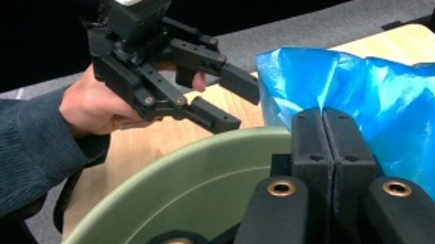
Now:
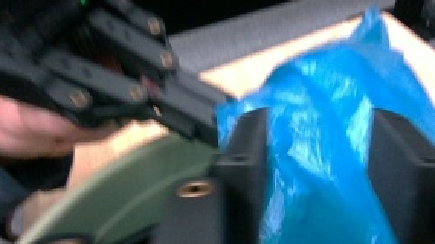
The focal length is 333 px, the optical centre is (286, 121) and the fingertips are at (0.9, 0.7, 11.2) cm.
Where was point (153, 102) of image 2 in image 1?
[188, 107]
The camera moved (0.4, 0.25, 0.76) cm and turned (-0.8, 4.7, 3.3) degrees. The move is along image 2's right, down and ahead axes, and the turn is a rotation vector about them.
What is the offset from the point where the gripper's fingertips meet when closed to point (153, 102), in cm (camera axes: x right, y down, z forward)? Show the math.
Match in image 1: (188, 107)
Lens distortion: small
With the camera's turn undone = (188, 107) rotated by (0.8, -4.7, -3.3) degrees = (157, 109)
Disparity in y = 109 - 102 = 7 px, too small to triangulate
Estimated depth ≈ 14.6 cm
Right of the camera = (x - centre x) * depth / focal length = (153 - 286) * 14.6 / 333 = -5.8 cm
Down from the camera = (y - centre y) * depth / focal length = (102 - 121) * 14.6 / 333 = -0.8 cm
Offset = (right, down, depth) - fingertips = (-5.8, -0.8, 14.6) - (0.9, 0.7, 11.2) = (-6.7, -1.5, 3.4) cm
Would the fingertips close on that exact spot? no
